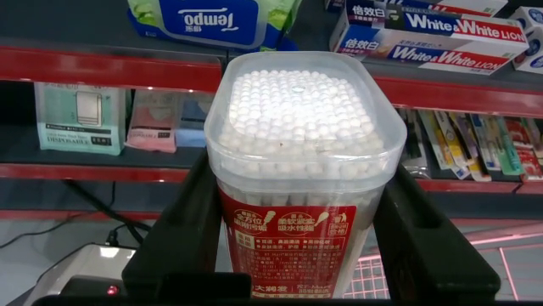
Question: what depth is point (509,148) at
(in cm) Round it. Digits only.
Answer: 83

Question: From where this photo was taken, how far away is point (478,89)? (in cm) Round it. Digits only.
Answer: 37

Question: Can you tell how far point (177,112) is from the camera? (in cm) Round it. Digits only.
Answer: 72

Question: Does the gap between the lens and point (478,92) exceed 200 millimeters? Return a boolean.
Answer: True

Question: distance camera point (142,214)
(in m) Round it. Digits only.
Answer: 1.07

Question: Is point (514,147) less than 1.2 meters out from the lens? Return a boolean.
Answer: True

